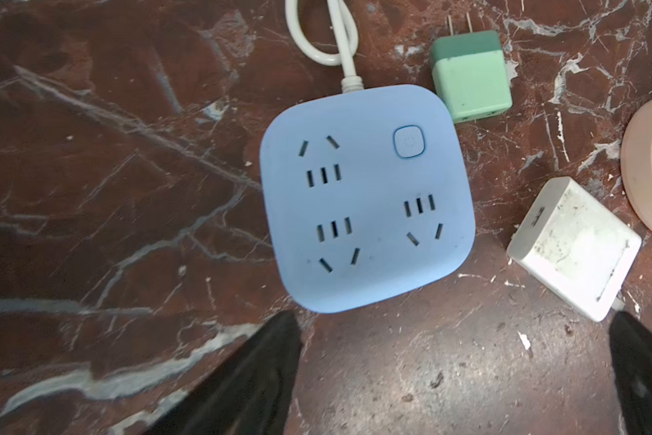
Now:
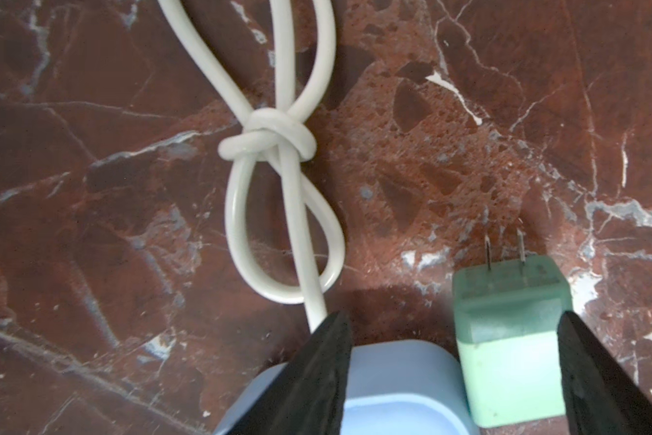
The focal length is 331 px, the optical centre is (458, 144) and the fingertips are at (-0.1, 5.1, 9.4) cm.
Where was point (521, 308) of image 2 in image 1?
[473, 40]
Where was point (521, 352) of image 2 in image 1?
[479, 63]
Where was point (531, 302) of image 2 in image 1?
[478, 37]
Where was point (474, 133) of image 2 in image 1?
out of view
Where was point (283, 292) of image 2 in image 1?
[320, 54]
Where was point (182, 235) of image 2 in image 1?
[241, 30]
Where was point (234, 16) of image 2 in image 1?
out of view
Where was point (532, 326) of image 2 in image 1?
[481, 49]
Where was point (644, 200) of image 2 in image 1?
[535, 19]
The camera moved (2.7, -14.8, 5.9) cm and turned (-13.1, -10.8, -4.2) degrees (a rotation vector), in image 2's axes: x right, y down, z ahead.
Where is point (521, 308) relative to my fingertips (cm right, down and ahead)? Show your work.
In image 1: (473, 40)
Lens distortion: small
Corrected for the turn = (473, 40) rotated by (13.1, 10.8, 4.2) degrees = (554, -52)
Disparity in y = -52 − 308 = -360 px
Pixels from centre = -52 − 144 = -196 px
Depth = (focal length × move down − pixels from centre × move ahead) / disparity = (331 × (-14.8) − (-196) × 5.9) / (-360) = (-4898.8 − (-1156.4)) / (-360) = -3742.4 / (-360) = 10.4 cm
Right of the camera ≈ 2.0 cm
Down from the camera ≈ 4.8 cm
Offset = (right, down, depth) − fingertips = (2.0, 4.8, 10.4) − (-0.1, 5.1, 9.4) = (2.1, -0.3, 1.0) cm
Between the fingers? maybe
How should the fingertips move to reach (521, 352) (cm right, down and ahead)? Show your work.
In image 1: (479, 63)
Lens distortion: small
Corrected for the turn = (479, 63) rotated by (13.1, 10.8, 4.2) degrees = (558, -24)
Disparity in y = -24 − 352 = -376 px
Pixels from centre = -24 − 144 = -168 px
Depth = (focal length × move down − pixels from centre × move ahead) / disparity = (331 × (-14.8) − (-168) × 5.9) / (-376) = (-4898.8 − (-991.2)) / (-376) = -3907.6 / (-376) = 10.4 cm
Right of the camera ≈ 2.0 cm
Down from the camera ≈ 6.1 cm
Offset = (right, down, depth) − fingertips = (2.0, 6.1, 10.4) − (-0.1, 5.1, 9.4) = (2.1, 1.0, 1.0) cm
Between the fingers? maybe
